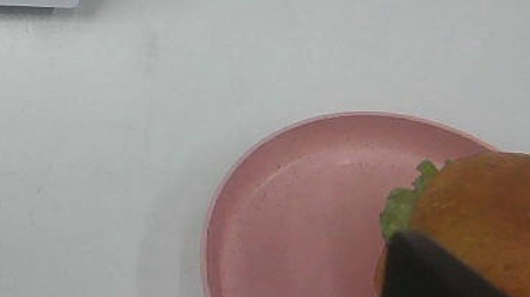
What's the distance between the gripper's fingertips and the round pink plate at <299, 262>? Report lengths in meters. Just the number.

0.273

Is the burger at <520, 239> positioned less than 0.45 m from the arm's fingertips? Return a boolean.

true

